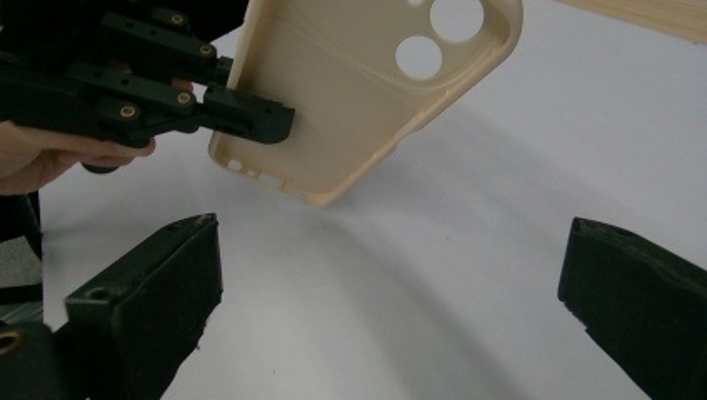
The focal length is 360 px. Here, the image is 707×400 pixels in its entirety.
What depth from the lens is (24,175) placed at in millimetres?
192

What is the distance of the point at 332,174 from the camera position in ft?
0.70

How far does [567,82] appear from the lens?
0.27 metres

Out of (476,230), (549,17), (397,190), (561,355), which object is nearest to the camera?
(561,355)

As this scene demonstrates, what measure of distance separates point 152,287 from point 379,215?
0.19m

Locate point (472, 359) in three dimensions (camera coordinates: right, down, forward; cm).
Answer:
(6.0, 8.0, 18.0)

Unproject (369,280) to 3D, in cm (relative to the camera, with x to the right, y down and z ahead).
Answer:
(1.0, 4.9, 21.8)

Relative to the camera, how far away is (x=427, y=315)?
0.20 meters

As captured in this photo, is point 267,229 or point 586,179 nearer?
point 586,179

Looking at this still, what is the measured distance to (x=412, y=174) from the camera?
256 millimetres

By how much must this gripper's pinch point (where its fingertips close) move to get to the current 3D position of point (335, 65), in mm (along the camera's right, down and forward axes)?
(-16, -63, 41)

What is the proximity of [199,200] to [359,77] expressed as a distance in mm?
201

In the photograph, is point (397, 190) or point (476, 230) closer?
point (476, 230)

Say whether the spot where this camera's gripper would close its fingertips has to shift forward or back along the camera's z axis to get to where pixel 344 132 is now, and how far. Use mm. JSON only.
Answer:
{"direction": "forward", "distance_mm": 72}

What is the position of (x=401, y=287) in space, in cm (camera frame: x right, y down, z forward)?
(2.8, 5.1, 21.1)

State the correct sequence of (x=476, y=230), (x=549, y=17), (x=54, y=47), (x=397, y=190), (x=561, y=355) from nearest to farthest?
(x=54, y=47)
(x=561, y=355)
(x=476, y=230)
(x=397, y=190)
(x=549, y=17)

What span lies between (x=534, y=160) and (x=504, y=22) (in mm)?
135

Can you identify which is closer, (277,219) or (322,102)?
(322,102)

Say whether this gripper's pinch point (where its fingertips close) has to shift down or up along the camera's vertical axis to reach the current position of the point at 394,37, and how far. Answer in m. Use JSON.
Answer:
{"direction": "up", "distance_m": 0.069}

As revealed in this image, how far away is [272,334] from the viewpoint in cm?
21.6

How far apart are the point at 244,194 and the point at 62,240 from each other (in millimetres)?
177

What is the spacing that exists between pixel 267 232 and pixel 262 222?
0.034 feet

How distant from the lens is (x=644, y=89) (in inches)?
9.59

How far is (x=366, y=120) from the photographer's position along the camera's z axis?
6.89 inches

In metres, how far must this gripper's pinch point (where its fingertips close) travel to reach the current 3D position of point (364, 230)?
0.13

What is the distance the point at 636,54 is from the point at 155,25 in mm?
315

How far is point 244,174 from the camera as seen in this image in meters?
0.22
